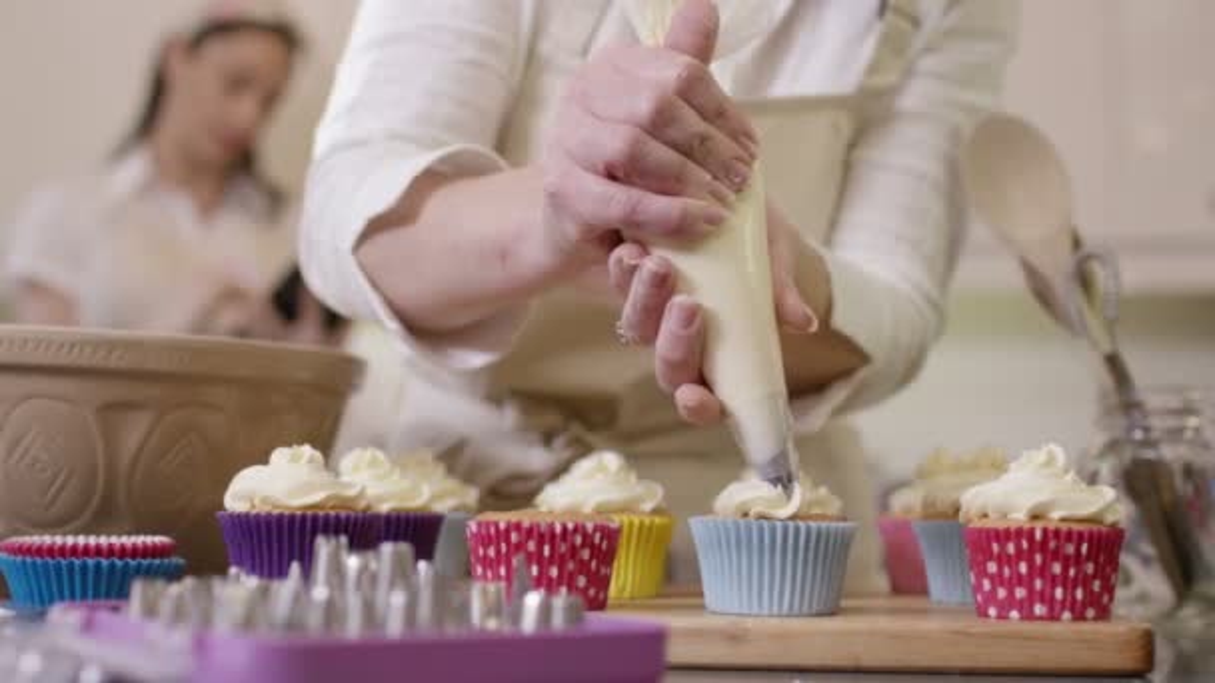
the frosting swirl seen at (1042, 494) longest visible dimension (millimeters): 68
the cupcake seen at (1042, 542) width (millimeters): 69
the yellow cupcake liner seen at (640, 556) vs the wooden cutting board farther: yellow cupcake liner
